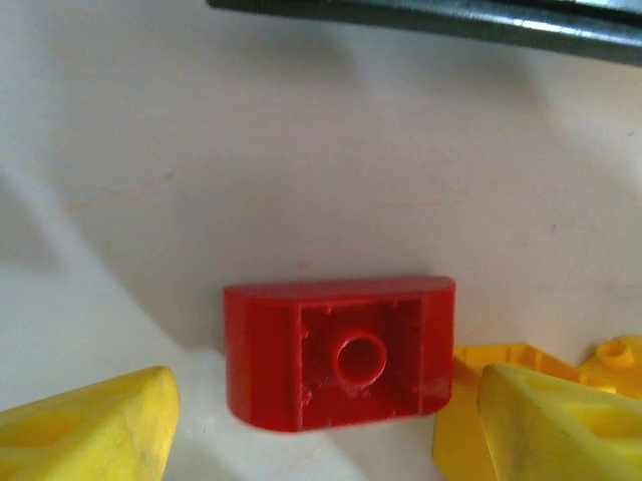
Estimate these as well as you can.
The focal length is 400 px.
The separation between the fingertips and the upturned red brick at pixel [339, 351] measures 1.0 centimetres.
